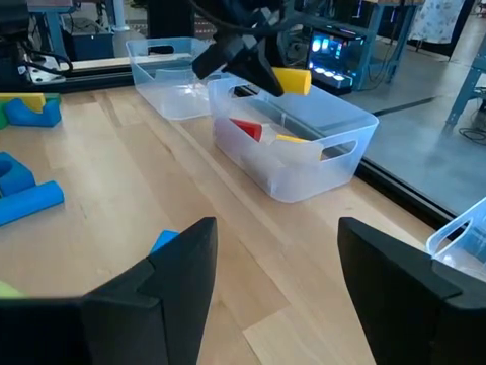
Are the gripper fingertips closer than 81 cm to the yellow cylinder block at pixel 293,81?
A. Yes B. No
A.
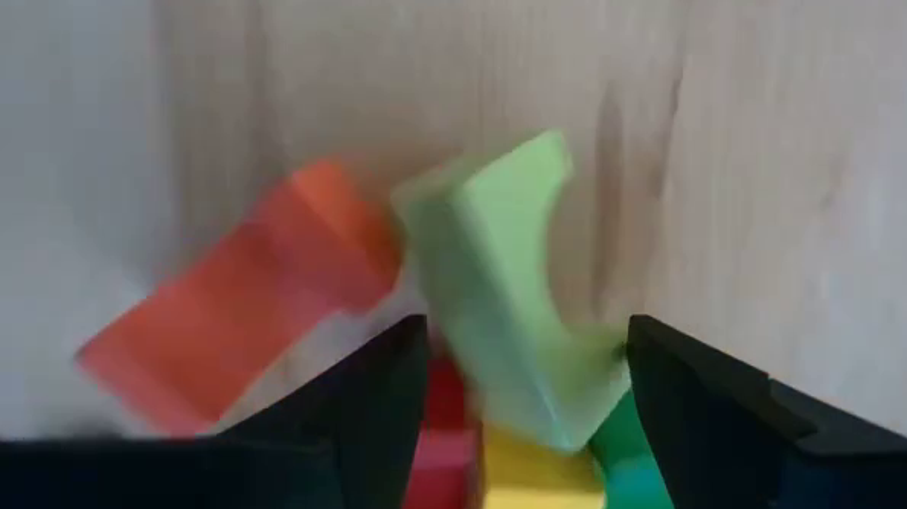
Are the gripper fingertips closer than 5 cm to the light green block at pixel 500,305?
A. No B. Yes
B.
